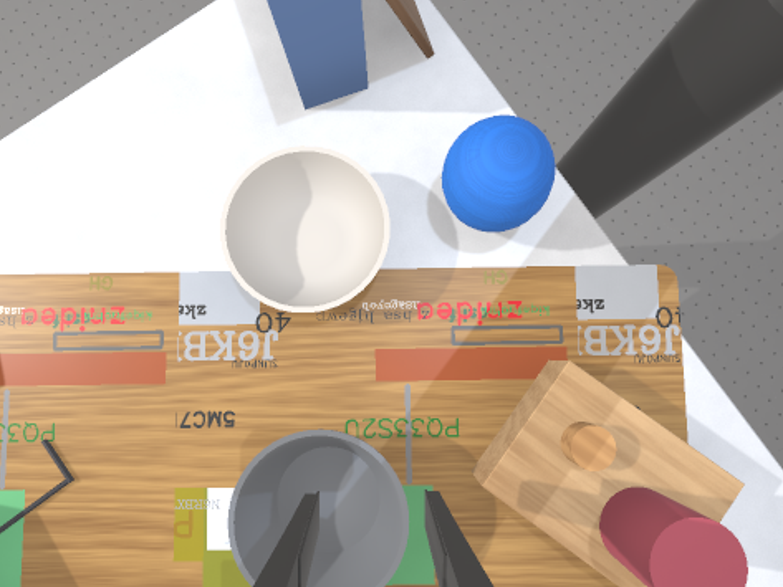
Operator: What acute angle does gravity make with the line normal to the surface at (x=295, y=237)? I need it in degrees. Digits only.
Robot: 0
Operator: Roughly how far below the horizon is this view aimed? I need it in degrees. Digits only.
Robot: 81
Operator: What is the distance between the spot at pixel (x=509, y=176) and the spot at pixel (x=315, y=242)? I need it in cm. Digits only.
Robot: 11
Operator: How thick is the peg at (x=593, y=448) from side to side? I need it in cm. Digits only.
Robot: 2
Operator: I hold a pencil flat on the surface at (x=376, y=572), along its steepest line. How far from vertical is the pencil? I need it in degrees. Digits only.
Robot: 17
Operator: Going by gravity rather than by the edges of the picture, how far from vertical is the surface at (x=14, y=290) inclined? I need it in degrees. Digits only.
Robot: 90
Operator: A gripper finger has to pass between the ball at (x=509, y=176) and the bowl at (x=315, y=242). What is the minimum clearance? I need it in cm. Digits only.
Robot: 3
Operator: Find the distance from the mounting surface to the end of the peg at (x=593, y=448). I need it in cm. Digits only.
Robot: 1
